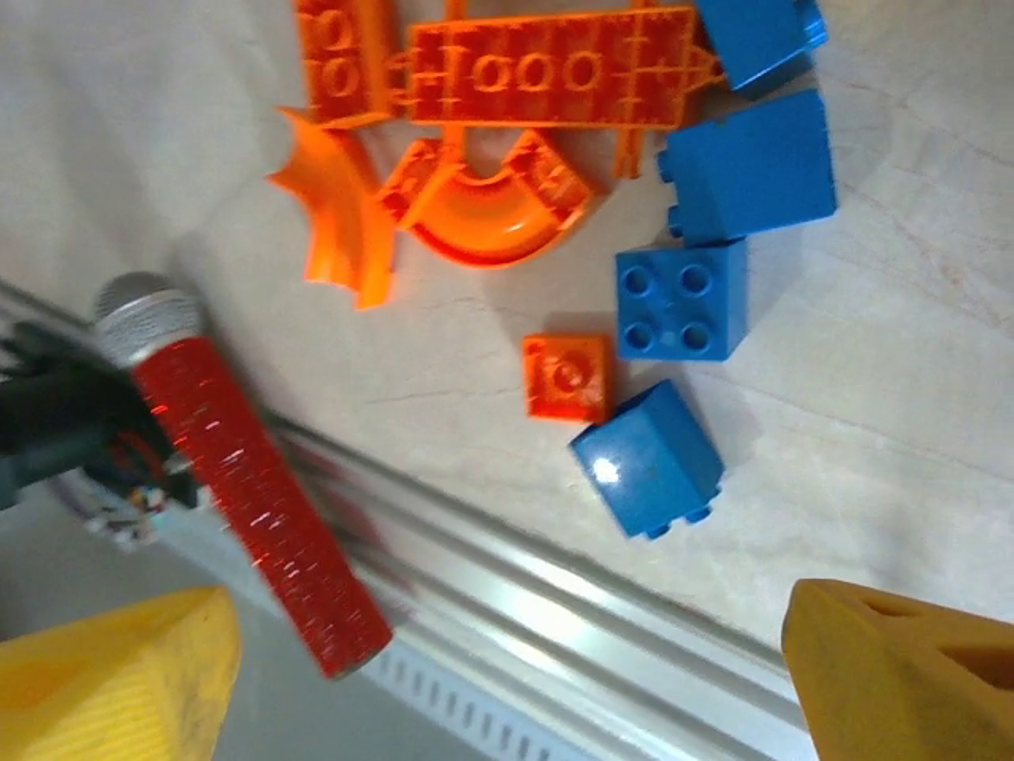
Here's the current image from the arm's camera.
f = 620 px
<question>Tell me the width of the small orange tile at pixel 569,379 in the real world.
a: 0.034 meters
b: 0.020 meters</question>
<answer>a</answer>
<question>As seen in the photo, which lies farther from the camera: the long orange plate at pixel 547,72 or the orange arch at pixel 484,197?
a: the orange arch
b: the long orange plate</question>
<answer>a</answer>
